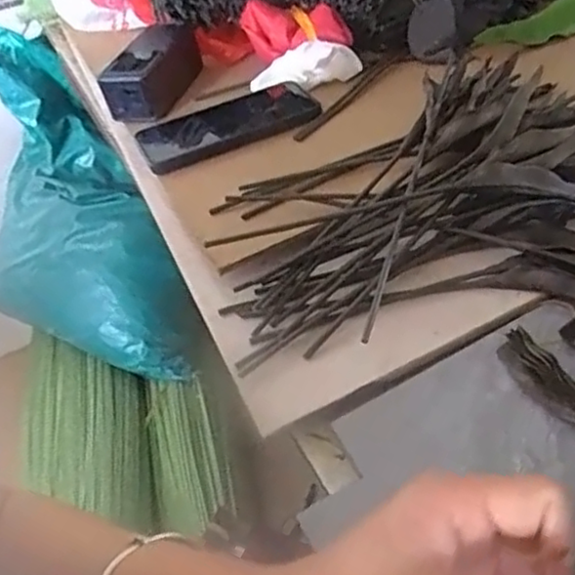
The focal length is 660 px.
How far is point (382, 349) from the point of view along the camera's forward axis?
415 mm

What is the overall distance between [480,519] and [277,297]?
0.265 m

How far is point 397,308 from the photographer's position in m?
0.438

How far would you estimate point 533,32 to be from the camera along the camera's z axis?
623 mm

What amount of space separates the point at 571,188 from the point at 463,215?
7.8 cm

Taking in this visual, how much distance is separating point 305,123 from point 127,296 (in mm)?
636

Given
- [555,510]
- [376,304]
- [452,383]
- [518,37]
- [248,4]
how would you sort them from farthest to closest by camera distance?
1. [248,4]
2. [518,37]
3. [376,304]
4. [452,383]
5. [555,510]

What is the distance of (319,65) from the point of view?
0.637 m

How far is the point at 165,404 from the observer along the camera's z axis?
118.3cm

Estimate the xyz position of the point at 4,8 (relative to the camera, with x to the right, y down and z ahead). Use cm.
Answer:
(-39.4, -39.8, 101.2)

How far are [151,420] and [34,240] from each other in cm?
36.2

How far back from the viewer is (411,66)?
66.6 cm

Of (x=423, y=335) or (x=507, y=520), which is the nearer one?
(x=507, y=520)

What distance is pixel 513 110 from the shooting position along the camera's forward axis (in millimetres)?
473

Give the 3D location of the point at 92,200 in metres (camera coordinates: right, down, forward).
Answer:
(-0.310, -0.142, 1.141)

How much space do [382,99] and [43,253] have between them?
2.332 ft

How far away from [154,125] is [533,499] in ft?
1.815

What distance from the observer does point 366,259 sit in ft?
1.576

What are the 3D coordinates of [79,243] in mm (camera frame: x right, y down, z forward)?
(-334, -73, 1156)

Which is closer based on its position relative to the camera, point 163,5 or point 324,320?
point 324,320

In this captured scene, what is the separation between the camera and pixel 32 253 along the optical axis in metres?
1.195

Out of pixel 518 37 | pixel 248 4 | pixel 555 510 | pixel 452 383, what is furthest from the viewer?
pixel 248 4

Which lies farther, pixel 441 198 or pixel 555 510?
pixel 441 198
